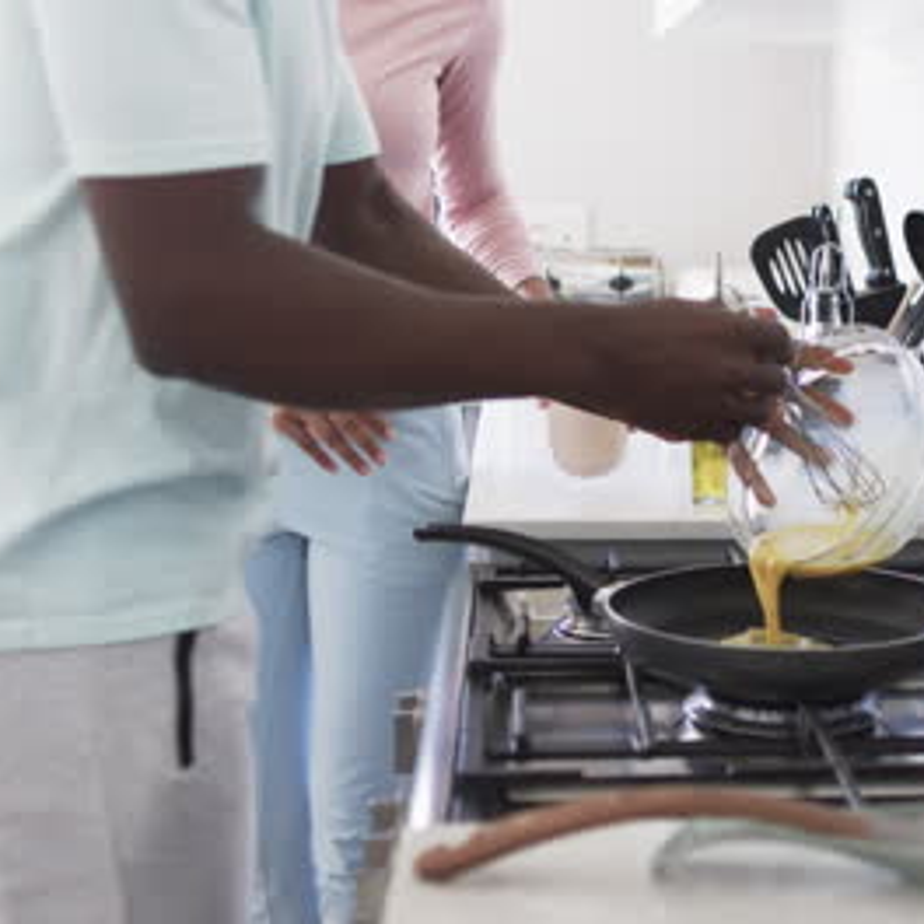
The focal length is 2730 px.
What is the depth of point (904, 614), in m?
1.886
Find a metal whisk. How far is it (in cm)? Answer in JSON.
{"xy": [813, 418], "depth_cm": 191.7}
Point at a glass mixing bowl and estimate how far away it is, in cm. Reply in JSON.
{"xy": [876, 442], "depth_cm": 195.0}
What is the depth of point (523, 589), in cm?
204.1
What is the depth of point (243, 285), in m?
1.502
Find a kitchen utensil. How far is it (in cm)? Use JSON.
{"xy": [824, 827], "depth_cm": 139.0}
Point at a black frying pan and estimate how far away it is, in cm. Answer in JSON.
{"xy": [726, 603], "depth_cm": 191.2}
